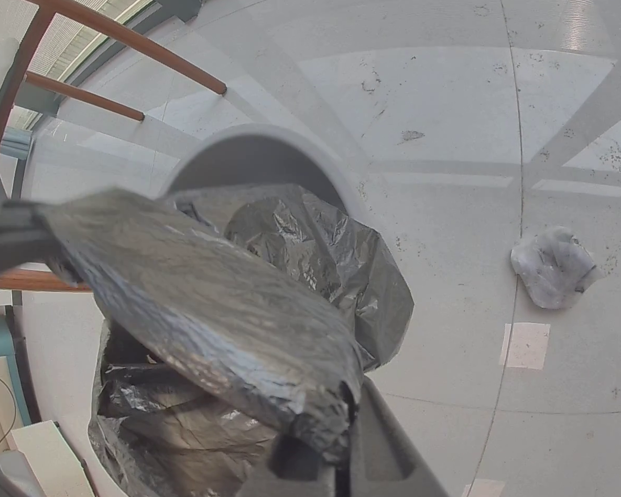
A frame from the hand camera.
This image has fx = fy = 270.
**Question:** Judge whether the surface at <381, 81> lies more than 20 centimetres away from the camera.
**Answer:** yes

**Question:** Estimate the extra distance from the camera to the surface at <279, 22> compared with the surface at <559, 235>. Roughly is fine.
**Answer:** It's 26 centimetres deeper.

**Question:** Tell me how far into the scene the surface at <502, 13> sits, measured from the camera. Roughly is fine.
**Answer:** Approximately 28 centimetres.

